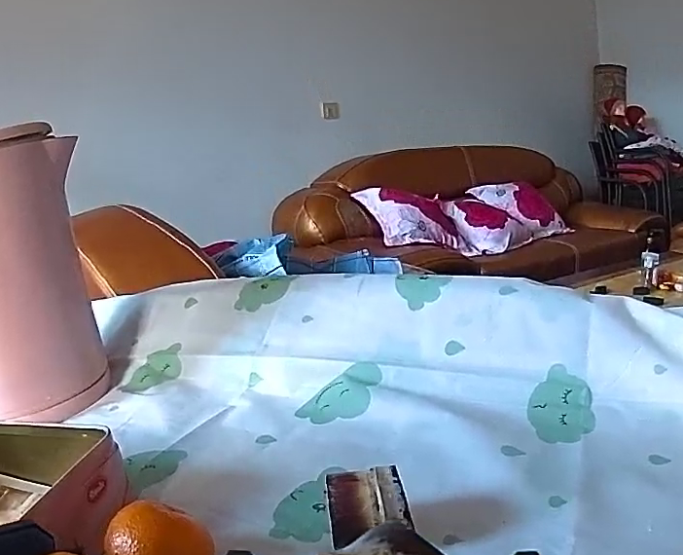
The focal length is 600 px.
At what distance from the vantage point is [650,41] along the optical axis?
3.884 m

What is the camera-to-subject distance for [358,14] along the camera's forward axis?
3.066 meters

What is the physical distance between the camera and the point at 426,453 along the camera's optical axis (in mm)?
320

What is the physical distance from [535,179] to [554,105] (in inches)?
36.78

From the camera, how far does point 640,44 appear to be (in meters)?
3.955

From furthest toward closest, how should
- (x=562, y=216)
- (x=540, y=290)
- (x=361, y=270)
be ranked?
(x=562, y=216)
(x=361, y=270)
(x=540, y=290)

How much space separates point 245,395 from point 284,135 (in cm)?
262.5

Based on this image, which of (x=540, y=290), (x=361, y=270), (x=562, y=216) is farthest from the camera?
(x=562, y=216)

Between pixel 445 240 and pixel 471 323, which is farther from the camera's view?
pixel 445 240

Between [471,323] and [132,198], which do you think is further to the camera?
[132,198]

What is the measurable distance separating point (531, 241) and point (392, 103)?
3.640 ft

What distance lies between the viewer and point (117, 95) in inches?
96.02

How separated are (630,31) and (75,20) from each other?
12.528ft

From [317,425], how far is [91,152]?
238.8 cm

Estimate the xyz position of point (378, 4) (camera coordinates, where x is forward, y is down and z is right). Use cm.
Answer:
(312.5, -155.7, 18.3)

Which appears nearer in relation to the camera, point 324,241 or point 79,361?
point 79,361

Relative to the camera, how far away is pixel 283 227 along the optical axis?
278.6 centimetres

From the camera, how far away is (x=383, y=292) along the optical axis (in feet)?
1.492

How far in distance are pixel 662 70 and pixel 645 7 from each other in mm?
539

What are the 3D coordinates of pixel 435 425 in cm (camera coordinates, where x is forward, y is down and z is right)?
(34.6, 8.8, 5.6)

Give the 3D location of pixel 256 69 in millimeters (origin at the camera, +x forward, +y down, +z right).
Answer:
(2792, -1030, -416)

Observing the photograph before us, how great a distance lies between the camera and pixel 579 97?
4177 mm

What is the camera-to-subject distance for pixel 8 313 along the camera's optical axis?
1.305ft
